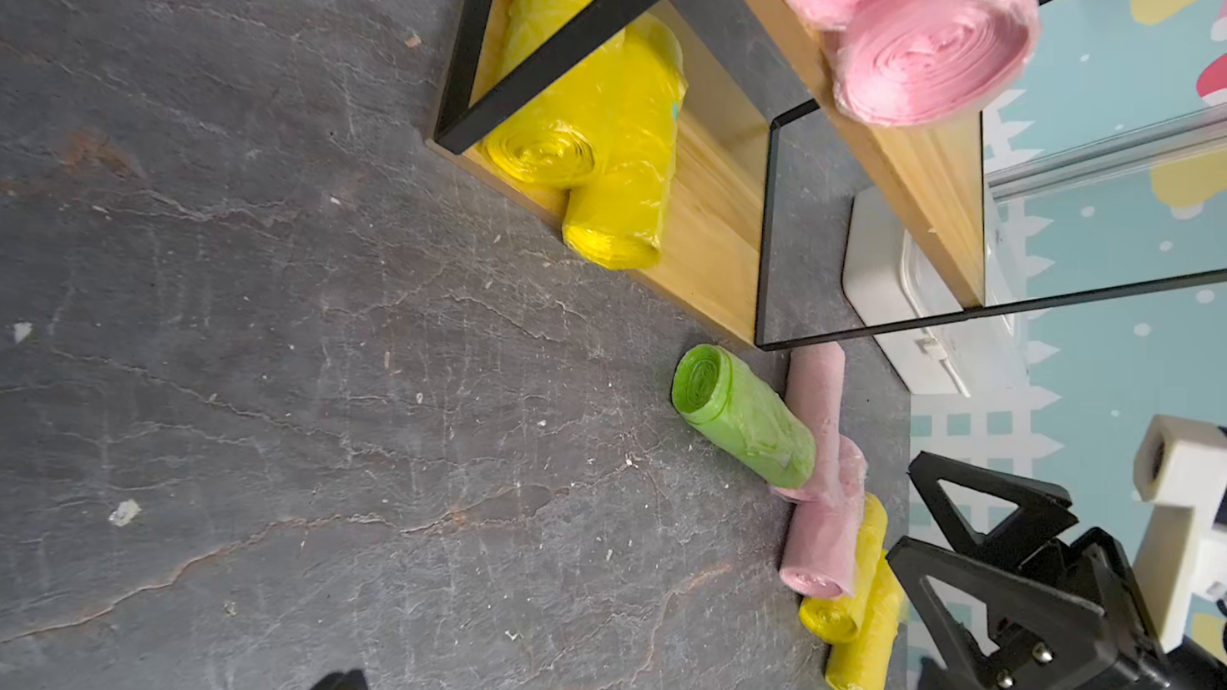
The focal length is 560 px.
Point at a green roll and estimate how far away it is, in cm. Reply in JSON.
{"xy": [729, 405], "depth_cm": 37.3}
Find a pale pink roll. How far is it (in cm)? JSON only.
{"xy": [823, 530], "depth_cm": 45.9}
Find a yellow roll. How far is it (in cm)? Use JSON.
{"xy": [551, 144], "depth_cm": 26.6}
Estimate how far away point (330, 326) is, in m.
0.233
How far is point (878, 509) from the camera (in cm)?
53.4
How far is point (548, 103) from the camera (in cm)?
25.6
